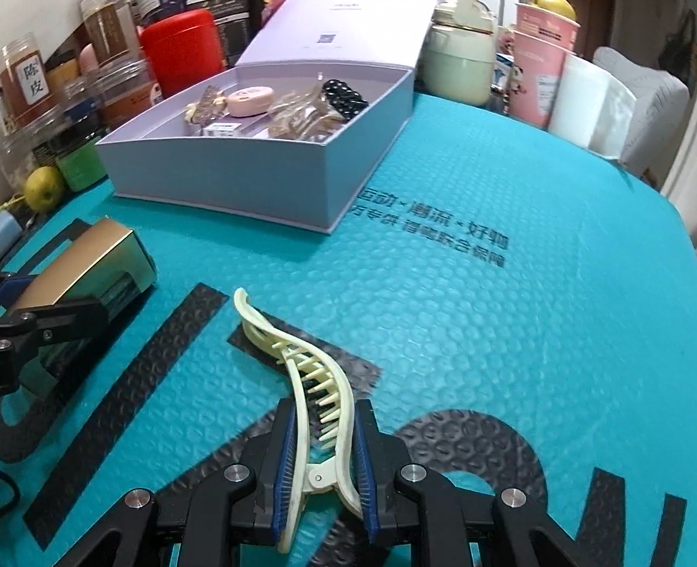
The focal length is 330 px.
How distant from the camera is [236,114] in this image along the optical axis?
29.2cm

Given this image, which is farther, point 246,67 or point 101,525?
point 246,67

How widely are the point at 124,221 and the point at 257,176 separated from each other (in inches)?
5.09

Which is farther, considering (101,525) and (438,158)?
(438,158)

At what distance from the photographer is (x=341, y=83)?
0.289 metres

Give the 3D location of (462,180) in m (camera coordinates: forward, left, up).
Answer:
(0.240, -0.089, 0.082)

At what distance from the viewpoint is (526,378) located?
13.3 cm

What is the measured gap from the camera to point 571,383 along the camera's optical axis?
0.131m

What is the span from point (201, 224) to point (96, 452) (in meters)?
0.155

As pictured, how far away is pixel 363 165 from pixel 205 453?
0.195 metres

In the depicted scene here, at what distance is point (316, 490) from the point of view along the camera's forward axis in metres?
0.092

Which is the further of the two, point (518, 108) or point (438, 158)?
point (518, 108)

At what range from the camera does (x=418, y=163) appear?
256mm

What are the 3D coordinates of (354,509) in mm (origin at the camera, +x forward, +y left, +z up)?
(88, -3, -71)

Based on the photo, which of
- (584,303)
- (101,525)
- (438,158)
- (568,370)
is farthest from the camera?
(438,158)

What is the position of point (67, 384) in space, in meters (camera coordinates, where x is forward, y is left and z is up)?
(0.125, 0.151, -0.050)

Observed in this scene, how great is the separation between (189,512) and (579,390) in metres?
0.168

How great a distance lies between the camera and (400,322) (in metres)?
0.153

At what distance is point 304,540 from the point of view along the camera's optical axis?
0.090 m

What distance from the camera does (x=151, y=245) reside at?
0.195 m

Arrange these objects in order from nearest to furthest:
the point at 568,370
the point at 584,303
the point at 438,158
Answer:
the point at 568,370, the point at 584,303, the point at 438,158

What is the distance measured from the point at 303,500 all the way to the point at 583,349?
0.156 metres

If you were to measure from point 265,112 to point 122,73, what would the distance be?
17.8cm
